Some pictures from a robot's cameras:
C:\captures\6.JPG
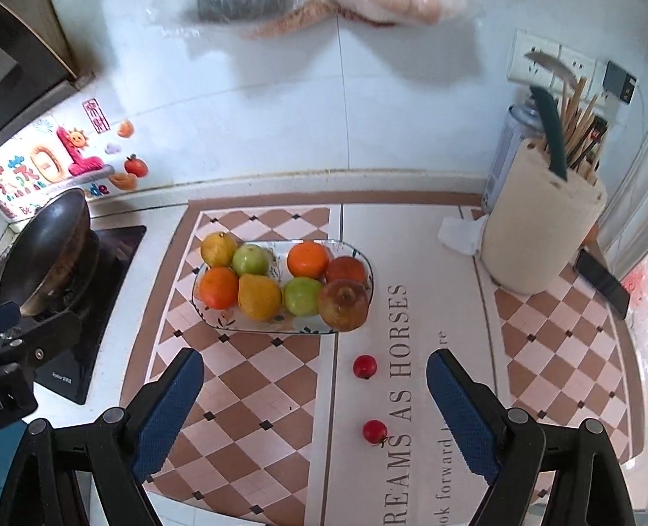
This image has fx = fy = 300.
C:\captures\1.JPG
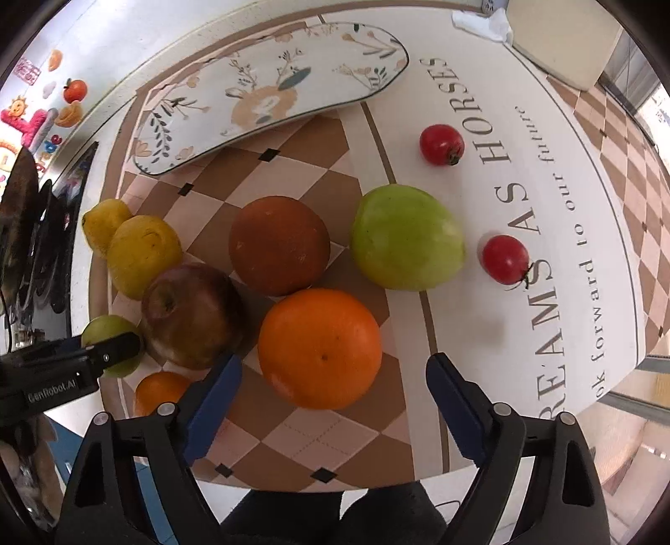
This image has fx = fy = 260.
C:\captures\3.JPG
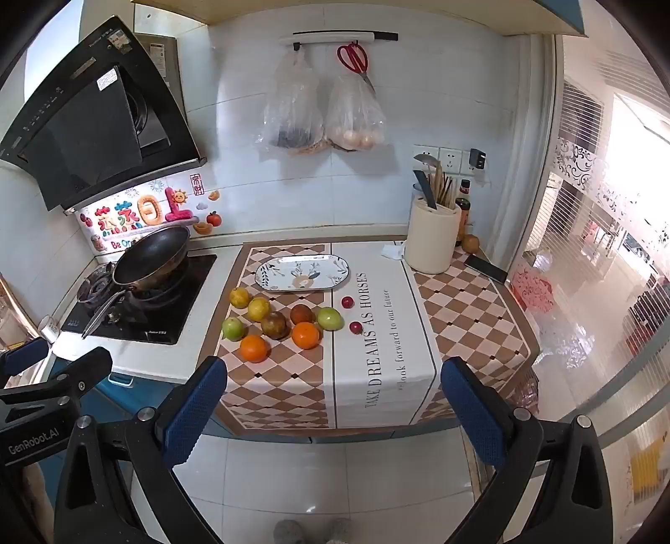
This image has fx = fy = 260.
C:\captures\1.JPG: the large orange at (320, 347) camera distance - 0.11 meters
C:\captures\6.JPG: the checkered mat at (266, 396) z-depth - 0.37 meters
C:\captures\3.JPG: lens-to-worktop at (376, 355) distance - 0.56 meters
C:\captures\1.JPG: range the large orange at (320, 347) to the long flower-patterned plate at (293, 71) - 0.25 meters
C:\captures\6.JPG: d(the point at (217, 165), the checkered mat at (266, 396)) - 0.43 meters
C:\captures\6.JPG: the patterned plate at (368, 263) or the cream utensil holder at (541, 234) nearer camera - the cream utensil holder
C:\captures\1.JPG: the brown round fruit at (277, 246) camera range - 0.12 meters
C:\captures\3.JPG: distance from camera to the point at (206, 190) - 0.79 meters
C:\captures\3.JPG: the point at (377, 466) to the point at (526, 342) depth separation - 0.43 meters
